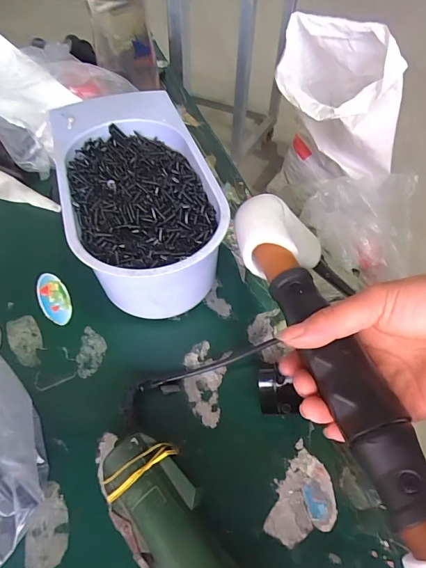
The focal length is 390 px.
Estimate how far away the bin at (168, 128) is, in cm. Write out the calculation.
Opposite edges: (138, 92), (140, 318)
Actual size: about 24.8 cm
Apparent size = sqrt((140 - 138)^2 + (318 - 92)^2) = 226 px
Distance from the camera = focal length * actual size / apparent size = 390 * 24.8 / 226 = 42.8 cm
